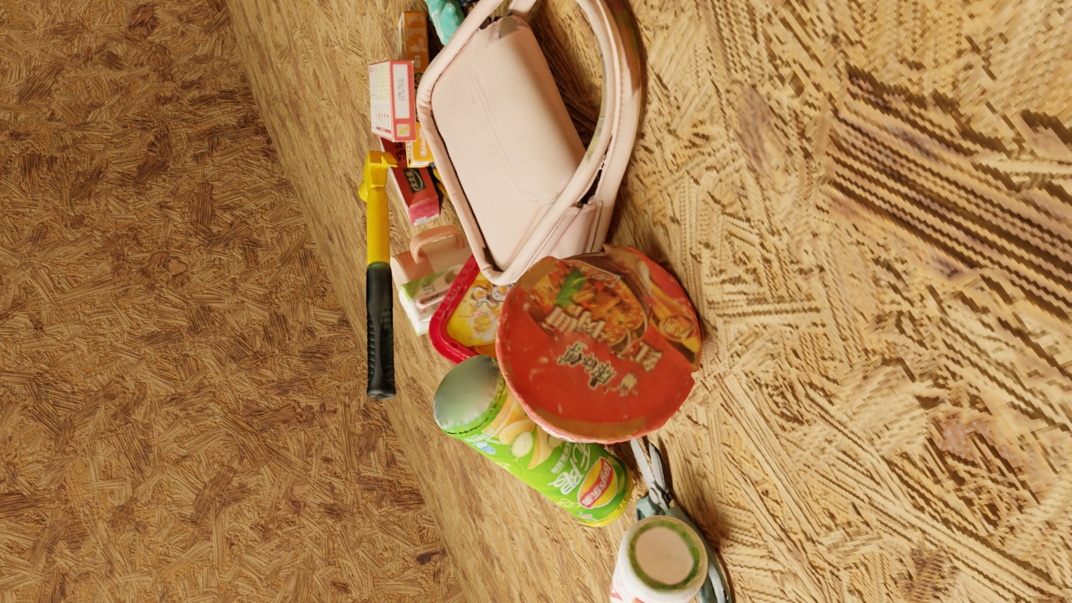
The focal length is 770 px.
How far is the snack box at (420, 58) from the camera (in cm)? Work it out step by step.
Edge pixels: (411, 10), (421, 167)
Physical size ≈ 16.9 cm
Size in the image = √((421 − 411)² + (167 − 10)²) = 157 px
Depth = focal length × physical size ÷ size in the image = 770 × 16.9 ÷ 157 = 82.9 cm
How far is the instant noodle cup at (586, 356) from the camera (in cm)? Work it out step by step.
Edge pixels: (495, 344), (701, 344)
Physical size ≈ 15.0 cm
Size in the image = 701 − 495 = 206 px
Depth = focal length × physical size ÷ size in the image = 770 × 15.0 ÷ 206 = 56.1 cm
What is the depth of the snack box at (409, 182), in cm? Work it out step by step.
Edge pixels: (381, 138), (418, 225)
Physical size ≈ 12.3 cm
Size in the image = √((418 − 381)² + (225 − 138)²) = 95 px
Depth = focal length × physical size ÷ size in the image = 770 × 12.3 ÷ 95 = 99.7 cm
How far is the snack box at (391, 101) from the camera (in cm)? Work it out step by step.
Edge pixels: (391, 60), (394, 142)
Physical size ≈ 8.6 cm
Size in the image = √((394 − 391)² + (142 − 60)²) = 82 px
Depth = focal length × physical size ÷ size in the image = 770 × 8.6 ÷ 82 = 80.8 cm
